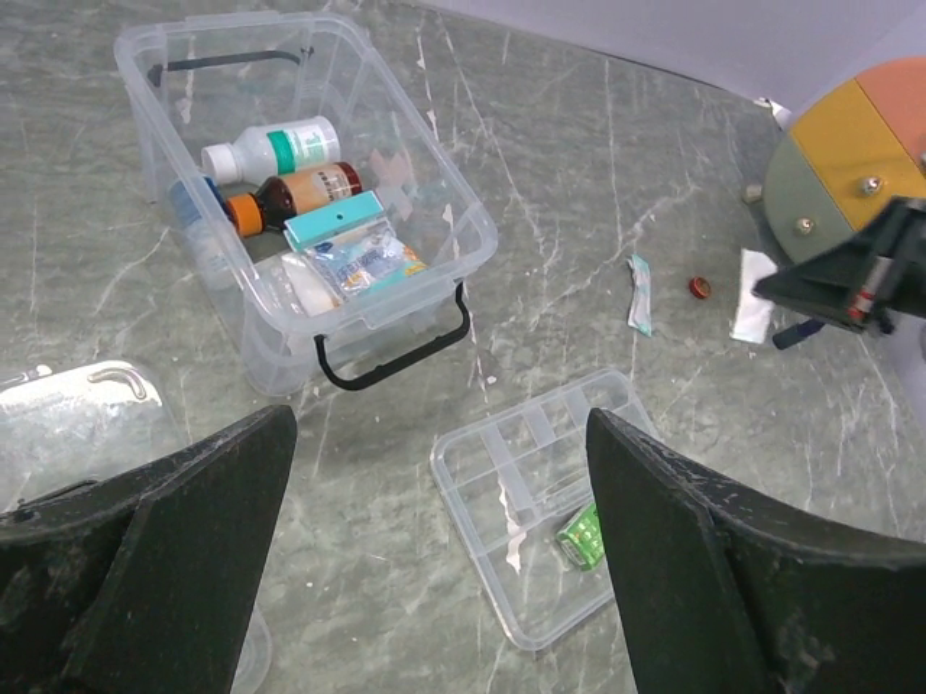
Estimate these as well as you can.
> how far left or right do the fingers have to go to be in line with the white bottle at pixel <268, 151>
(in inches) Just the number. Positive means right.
-5.9
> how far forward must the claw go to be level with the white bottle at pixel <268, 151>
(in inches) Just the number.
12.0
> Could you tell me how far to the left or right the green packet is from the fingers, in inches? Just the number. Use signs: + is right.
+3.5
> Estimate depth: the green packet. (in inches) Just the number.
16.8
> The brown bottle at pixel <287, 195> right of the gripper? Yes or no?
No.
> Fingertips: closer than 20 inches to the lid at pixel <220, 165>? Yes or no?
Yes.
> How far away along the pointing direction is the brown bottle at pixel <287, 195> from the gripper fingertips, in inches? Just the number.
10.6
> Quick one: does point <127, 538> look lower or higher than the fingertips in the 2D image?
Lower.
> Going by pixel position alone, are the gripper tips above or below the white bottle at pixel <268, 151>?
Below.
